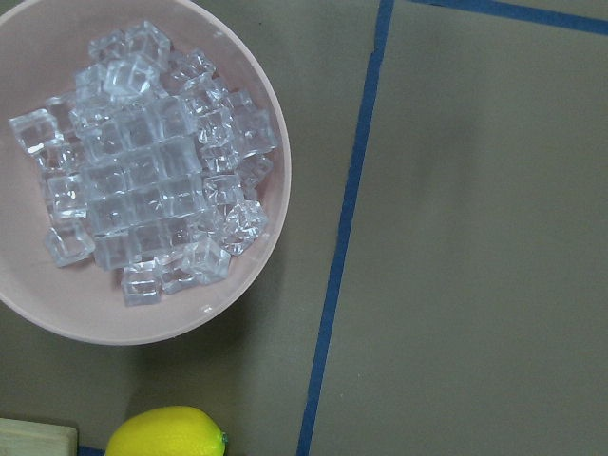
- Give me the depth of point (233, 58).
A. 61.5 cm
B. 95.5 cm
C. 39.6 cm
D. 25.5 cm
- D. 25.5 cm
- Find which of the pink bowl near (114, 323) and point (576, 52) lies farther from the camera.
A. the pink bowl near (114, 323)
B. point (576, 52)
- B. point (576, 52)
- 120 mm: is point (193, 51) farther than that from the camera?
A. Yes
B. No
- A. Yes
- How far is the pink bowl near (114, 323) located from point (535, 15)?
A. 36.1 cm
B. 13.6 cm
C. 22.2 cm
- A. 36.1 cm
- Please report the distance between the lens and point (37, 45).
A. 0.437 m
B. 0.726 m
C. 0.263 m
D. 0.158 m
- C. 0.263 m
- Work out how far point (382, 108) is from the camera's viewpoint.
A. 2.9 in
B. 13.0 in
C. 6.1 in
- B. 13.0 in
